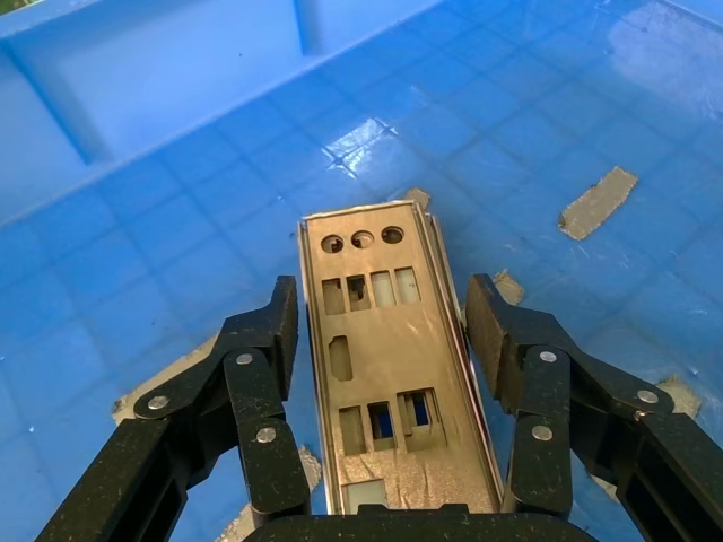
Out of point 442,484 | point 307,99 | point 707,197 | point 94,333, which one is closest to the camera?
point 442,484

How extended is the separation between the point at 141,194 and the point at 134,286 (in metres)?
0.048

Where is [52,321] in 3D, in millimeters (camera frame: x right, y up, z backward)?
(-118, -19, -183)

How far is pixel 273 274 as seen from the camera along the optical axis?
193 millimetres

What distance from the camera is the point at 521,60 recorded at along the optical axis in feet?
0.865

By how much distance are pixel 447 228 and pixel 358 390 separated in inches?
3.35

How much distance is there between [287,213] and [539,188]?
109 millimetres

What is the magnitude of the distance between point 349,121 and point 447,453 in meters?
0.163

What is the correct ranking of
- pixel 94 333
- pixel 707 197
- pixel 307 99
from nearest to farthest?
pixel 94 333 → pixel 707 197 → pixel 307 99

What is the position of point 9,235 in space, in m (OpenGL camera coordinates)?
(-0.151, 0.015, -0.206)

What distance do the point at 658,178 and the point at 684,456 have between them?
0.542ft

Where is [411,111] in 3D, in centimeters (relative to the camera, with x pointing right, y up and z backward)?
(2.4, 7.9, -24.3)

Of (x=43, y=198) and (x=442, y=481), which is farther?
(x=43, y=198)

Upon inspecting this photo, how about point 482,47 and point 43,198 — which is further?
point 482,47

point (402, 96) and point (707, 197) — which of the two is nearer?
point (707, 197)

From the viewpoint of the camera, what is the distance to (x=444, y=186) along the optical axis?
0.216 metres

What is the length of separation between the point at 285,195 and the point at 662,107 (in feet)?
0.616

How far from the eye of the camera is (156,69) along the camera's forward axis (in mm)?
210

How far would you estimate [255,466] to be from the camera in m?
0.084

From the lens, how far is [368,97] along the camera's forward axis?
0.817ft

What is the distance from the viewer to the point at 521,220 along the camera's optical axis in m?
0.206

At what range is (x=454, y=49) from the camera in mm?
269

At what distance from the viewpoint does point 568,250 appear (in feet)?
0.646
